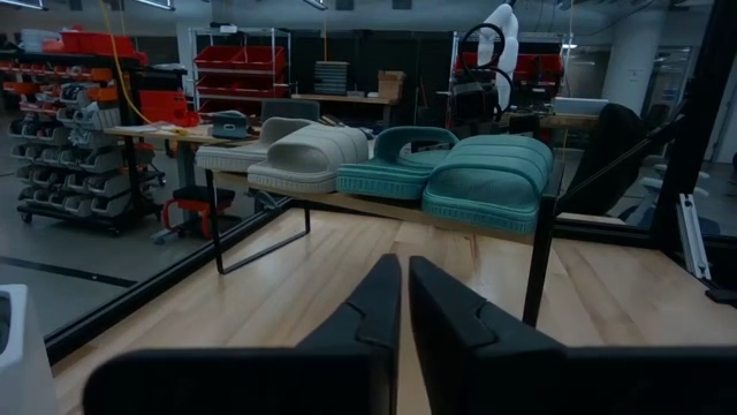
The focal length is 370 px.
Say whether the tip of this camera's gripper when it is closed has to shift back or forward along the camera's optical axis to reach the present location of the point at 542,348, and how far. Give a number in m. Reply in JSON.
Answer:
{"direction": "back", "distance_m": 0.055}

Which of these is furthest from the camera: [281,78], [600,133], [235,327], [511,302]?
[281,78]

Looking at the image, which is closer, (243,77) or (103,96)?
(103,96)

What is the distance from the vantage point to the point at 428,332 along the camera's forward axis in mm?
82

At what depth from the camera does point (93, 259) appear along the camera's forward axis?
2.309m

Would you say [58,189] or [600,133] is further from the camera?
[58,189]

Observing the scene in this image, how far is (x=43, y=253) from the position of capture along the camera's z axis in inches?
92.71

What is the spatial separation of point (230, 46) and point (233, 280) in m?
5.151

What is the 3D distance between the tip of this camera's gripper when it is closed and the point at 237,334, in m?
0.341

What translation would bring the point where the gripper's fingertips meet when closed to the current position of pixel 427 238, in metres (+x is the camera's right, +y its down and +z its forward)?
(0.093, 0.030, 0.568)

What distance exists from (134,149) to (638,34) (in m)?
4.713

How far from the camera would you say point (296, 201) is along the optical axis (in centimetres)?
80.8

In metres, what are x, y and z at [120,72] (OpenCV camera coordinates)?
(-1.650, -0.913, 2.425)

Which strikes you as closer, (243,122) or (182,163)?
(243,122)

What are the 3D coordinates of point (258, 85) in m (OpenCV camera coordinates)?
(-1.467, -1.628, 4.837)

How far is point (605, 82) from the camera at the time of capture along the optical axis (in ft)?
12.738

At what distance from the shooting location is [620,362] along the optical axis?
0.034 meters

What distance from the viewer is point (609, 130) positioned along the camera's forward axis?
186.2 centimetres

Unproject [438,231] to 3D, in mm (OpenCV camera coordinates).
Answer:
(128, 38, 714)

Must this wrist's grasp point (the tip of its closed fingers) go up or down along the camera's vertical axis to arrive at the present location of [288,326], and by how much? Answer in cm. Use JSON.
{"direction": "down", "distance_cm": 10.8}

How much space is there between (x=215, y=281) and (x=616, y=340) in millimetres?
490

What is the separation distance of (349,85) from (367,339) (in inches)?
185.17

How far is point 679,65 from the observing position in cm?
367.4

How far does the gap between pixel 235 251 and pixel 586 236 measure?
24.97 inches

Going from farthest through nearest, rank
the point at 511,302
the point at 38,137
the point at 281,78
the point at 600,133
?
1. the point at 281,78
2. the point at 38,137
3. the point at 600,133
4. the point at 511,302

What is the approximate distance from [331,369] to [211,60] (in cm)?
571.4

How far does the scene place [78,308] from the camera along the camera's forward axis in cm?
182.9
